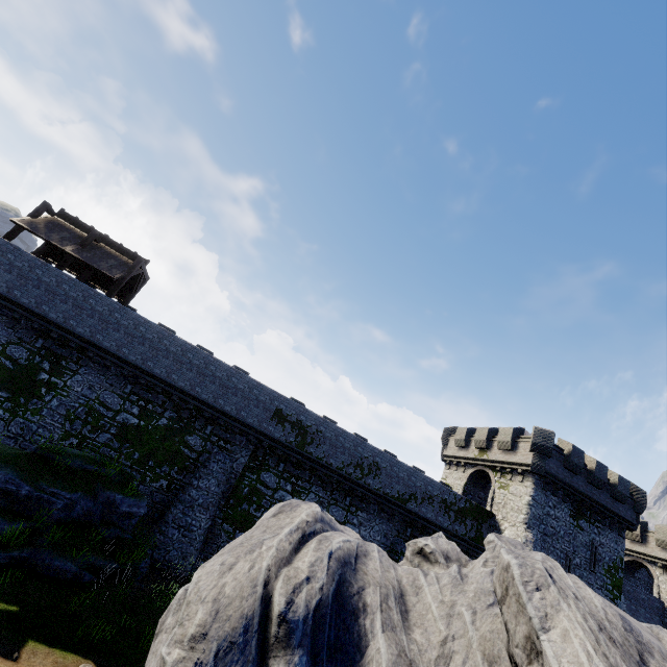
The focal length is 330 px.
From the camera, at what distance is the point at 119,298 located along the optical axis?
76.2 ft

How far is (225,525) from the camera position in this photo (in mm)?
18828

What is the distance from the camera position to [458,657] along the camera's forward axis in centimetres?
226

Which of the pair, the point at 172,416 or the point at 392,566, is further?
the point at 172,416

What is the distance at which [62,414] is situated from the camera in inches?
687

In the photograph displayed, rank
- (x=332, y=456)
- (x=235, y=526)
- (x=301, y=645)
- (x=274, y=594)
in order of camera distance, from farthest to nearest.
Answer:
1. (x=332, y=456)
2. (x=235, y=526)
3. (x=274, y=594)
4. (x=301, y=645)

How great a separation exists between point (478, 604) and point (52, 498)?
603 inches

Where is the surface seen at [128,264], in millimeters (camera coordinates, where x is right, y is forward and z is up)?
(-13298, 21656, 4500)

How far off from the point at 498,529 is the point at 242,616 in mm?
28256

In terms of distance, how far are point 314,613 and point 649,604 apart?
142ft

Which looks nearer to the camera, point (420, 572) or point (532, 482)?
point (420, 572)

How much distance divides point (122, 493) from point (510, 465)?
25.7 meters

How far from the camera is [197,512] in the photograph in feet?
57.0

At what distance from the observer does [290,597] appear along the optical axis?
2164mm

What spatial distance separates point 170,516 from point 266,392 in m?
8.04

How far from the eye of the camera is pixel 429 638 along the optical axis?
243 cm

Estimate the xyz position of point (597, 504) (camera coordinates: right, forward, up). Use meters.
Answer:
(19.69, 24.86, -12.78)

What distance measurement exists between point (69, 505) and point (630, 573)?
47.8 metres

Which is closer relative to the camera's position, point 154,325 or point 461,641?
point 461,641

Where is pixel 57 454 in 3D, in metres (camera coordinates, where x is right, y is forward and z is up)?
(-11.45, 13.85, -5.04)

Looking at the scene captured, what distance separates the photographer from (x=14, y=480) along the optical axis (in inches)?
463

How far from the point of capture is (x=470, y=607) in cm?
254

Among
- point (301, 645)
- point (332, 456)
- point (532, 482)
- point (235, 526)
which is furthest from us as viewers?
point (532, 482)
